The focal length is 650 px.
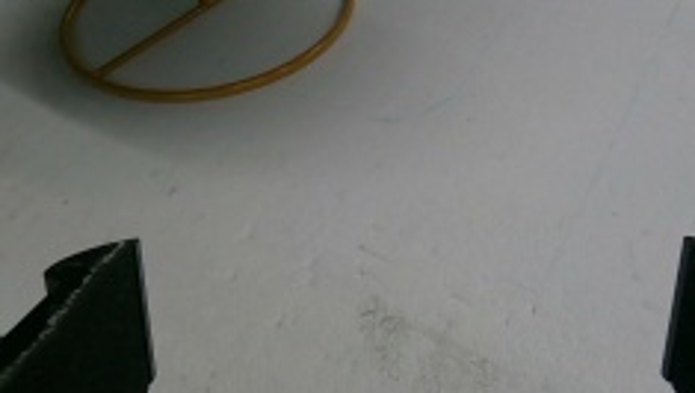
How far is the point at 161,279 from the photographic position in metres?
0.23

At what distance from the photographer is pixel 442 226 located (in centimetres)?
23.9

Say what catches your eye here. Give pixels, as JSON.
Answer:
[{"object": "gold wire stand", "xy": [205, 19]}]

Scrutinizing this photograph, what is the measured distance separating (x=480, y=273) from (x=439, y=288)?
1.6 cm

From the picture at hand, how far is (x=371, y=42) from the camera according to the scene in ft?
1.05

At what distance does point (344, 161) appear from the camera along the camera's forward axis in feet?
0.87

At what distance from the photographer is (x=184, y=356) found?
208 mm

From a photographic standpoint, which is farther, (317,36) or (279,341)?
(317,36)

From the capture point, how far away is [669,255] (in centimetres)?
22.4

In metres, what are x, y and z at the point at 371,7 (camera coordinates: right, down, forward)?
(0.012, -0.098, 0.340)

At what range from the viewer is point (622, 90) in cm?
28.5

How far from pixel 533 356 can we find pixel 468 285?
0.03 metres

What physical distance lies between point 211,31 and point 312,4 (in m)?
0.06

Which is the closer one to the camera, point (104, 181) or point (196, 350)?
point (196, 350)

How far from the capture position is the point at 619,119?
273 millimetres

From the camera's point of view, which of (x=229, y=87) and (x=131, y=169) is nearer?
(x=131, y=169)

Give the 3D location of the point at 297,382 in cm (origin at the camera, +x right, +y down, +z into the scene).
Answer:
(-1.6, 5.9, 19.9)
